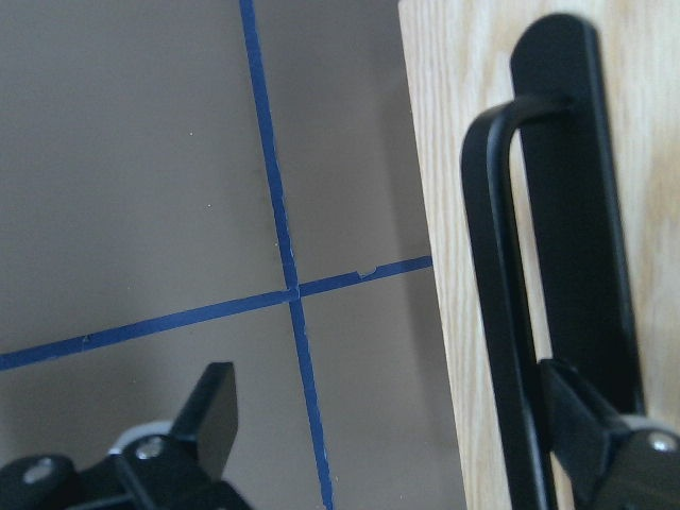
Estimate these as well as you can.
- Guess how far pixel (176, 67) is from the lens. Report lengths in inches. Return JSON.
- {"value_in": 12.6}
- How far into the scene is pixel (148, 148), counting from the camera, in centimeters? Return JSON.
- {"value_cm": 31.7}
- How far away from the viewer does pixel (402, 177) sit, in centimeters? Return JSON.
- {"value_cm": 38.9}
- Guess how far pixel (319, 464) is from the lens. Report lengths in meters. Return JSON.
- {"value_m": 0.379}
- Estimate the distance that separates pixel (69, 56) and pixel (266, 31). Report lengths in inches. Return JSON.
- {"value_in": 4.9}
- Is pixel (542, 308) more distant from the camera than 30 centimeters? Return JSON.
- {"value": false}
